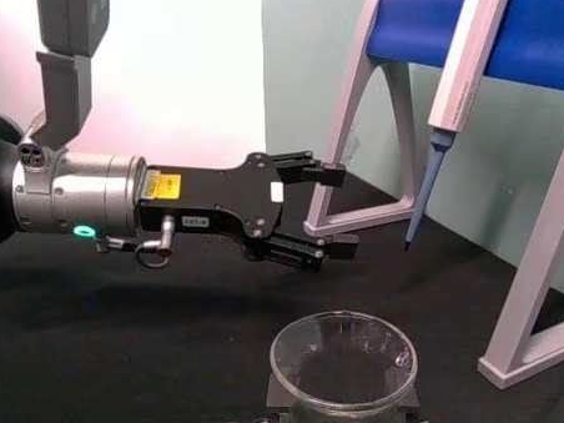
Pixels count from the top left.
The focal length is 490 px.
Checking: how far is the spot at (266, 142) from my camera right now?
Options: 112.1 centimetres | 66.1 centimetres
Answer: 112.1 centimetres
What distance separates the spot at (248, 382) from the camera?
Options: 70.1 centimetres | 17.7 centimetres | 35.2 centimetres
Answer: 35.2 centimetres
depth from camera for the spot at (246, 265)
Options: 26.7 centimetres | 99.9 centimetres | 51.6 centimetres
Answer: 51.6 centimetres
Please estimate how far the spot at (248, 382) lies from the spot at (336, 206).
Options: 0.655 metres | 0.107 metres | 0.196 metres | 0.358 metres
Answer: 0.358 metres
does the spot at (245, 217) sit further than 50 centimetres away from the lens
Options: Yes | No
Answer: No
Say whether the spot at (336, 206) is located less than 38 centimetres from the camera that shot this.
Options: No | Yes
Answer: No
